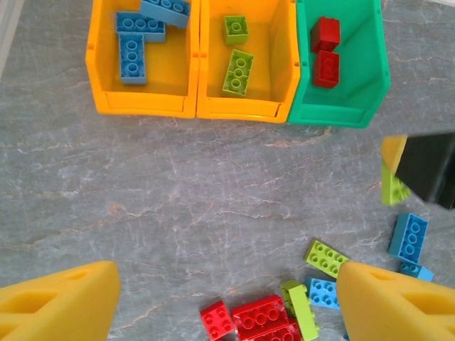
To move away from the orange bin at column 272, row 42, should the gripper go up or down in the image?
down
Please indicate whether the light blue lego at column 133, row 23 is to the left or right of the robot's gripper in the image.
left
How far should the blue brick at column 409, row 232 move left/right, up/down and forward/back, in the camera's frame, to reach where the orange bin at column 272, row 42 is?
left 7.5 inches, up 10.7 inches, forward 0.5 inches
is the light blue lego at column 133, row 23 down or up from the blue brick at column 409, row 232 in the photo? one word answer
up
